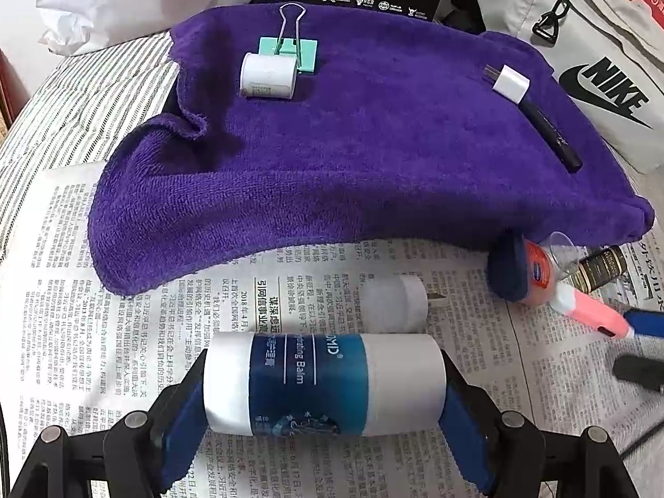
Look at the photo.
Prompt: The blue label at pixel column 309, row 382: how wide?
Response: ~1.4 inches

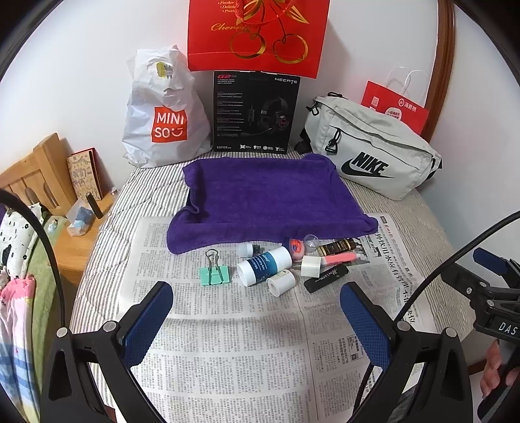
Prompt: The white cylinder at pixel column 284, row 281: how wide?
Response: ~1.5 inches

